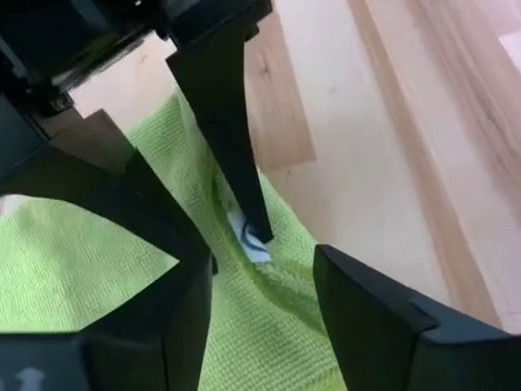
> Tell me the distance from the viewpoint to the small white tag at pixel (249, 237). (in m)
Maybe 0.140 m.
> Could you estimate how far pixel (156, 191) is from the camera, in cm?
Maybe 12.3 cm.
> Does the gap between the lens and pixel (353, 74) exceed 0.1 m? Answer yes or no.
yes
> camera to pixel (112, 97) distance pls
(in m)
0.209 m or so.
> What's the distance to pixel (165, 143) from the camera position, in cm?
Roughly 17.0 cm from the viewpoint.
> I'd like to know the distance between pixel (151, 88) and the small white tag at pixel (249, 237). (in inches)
Straight line: 4.6 in.
